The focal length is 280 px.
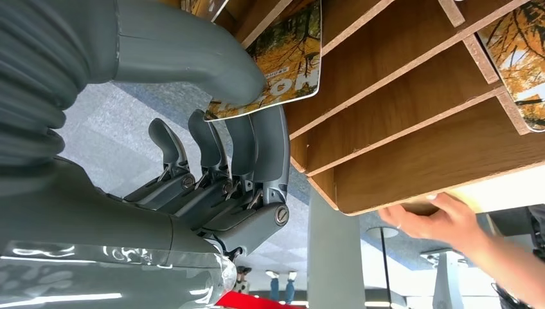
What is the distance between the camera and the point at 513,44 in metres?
0.10

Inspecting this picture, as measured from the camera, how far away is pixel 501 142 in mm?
113

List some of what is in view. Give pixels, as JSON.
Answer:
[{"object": "card", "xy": [283, 64]}]

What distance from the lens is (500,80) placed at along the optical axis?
97mm

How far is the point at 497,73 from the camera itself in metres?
0.10

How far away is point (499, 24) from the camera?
9.8 centimetres

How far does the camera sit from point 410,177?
133 mm
